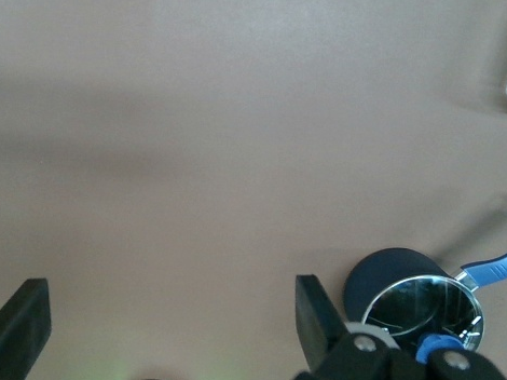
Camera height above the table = 23 inches
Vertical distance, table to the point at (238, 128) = 0 inches
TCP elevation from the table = 17 inches
